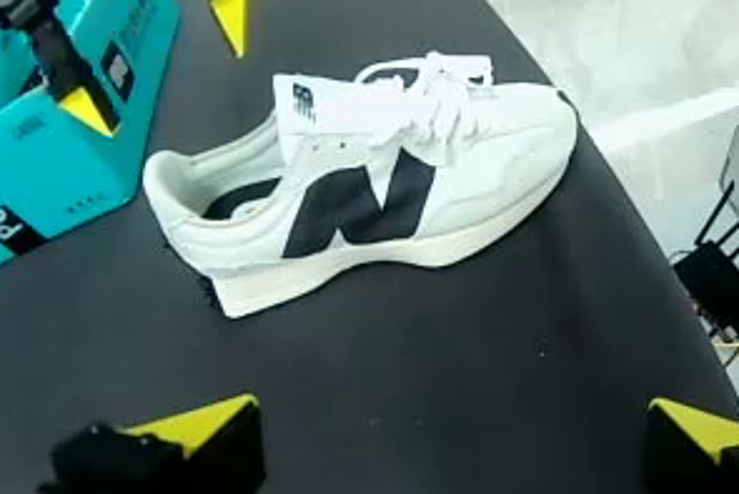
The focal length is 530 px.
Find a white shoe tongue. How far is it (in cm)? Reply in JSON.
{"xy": [314, 109], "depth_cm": 28.6}
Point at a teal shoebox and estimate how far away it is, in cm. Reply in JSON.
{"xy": [28, 174], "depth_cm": 38.1}
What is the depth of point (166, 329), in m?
0.360
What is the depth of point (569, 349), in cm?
30.3
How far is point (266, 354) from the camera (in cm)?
33.6
